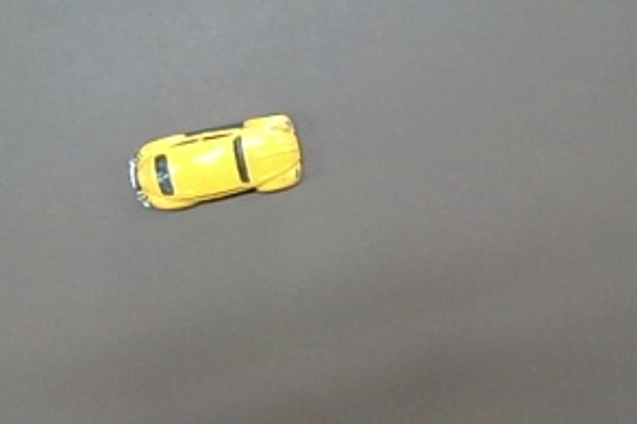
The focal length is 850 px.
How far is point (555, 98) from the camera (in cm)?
55.8
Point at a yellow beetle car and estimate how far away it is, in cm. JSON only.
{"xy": [183, 170], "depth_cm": 52.9}
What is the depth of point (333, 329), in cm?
58.3
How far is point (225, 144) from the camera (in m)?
0.530
